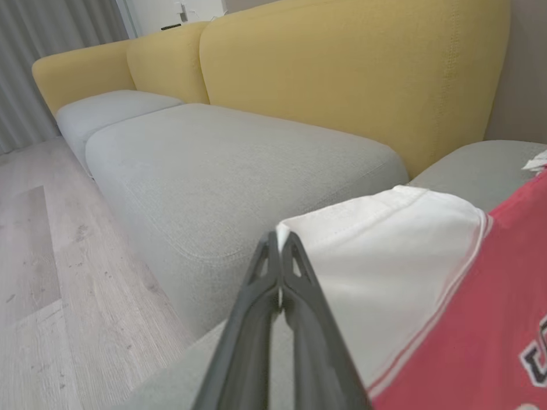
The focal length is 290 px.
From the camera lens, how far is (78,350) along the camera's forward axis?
0.706 m

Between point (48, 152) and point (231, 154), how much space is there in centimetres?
238.1

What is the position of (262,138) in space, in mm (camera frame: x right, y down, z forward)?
(-28, -173, 747)

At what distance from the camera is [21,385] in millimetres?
639

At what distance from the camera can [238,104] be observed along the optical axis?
119.8 cm

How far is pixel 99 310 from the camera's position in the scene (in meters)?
0.811

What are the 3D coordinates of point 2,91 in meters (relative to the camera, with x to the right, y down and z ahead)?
(-2.290, -0.966, 2.368)

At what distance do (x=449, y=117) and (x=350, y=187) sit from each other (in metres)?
0.296

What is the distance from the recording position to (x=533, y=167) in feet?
1.284

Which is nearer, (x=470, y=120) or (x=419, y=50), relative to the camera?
(x=419, y=50)

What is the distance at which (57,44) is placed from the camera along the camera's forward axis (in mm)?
2511

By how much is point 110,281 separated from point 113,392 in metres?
0.388

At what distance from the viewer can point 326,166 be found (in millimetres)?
588

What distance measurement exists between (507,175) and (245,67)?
907 mm

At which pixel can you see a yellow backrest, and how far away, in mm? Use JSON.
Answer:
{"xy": [343, 66], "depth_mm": 731}

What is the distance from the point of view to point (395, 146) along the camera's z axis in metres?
0.700

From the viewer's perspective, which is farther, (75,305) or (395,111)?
(75,305)

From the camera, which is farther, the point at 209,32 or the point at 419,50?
the point at 209,32
